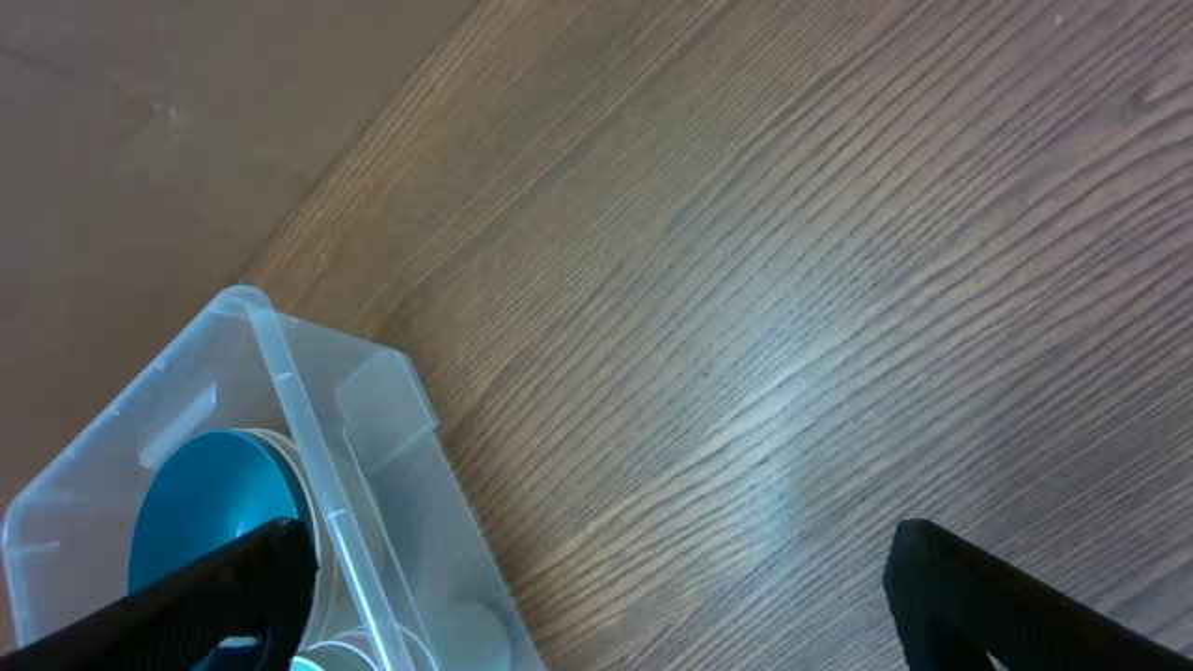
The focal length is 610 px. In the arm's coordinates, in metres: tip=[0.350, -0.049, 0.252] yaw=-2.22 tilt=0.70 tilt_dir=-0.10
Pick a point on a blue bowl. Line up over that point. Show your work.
Blue bowl: at (226, 485)
Going straight down, the gripper lands at: (783, 463)
Error right in the image ≈ -0.380 m
Error up in the image ≈ -0.026 m
Image right, in the arm's axes = (cos(yaw), sin(yaw)) = (cos(-2.22), sin(-2.22)) = (-0.605, -0.797)
Image up, in the arm's axes = (-sin(yaw), cos(yaw)) = (0.797, -0.605)
Move = error right * image right + error up * image up = -0.380 * (-0.605, -0.797) + (-0.026) * (0.797, -0.605) = (0.209, 0.319) m
Goal = tip + move = (0.350, -0.049) + (0.209, 0.319) = (0.559, 0.270) m
Length of the move = sqrt(0.209^2 + 0.319^2) = 0.381 m
Lined up already (within 0.02 m)? 0.381 >= 0.02, so no
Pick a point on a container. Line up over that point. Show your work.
Container: at (291, 394)
Going straight down, the gripper lands at: (783, 463)
Error right in the image ≈ -0.232 m
Error up in the image ≈ 0.035 m
Image right, in the arm's axes = (cos(yaw), sin(yaw)) = (cos(-2.22), sin(-2.22)) = (-0.605, -0.797)
Image up, in the arm's axes = (-sin(yaw), cos(yaw)) = (0.797, -0.605)
Move = error right * image right + error up * image up = -0.232 * (-0.605, -0.797) + 0.035 * (0.797, -0.605) = (0.168, 0.164) m
Goal = tip + move = (0.350, -0.049) + (0.168, 0.164) = (0.518, 0.115) m
Length of the move = sqrt(0.168^2 + 0.164^2) = 0.235 m
Lined up already (within 0.02 m)? 0.235 >= 0.02, so no
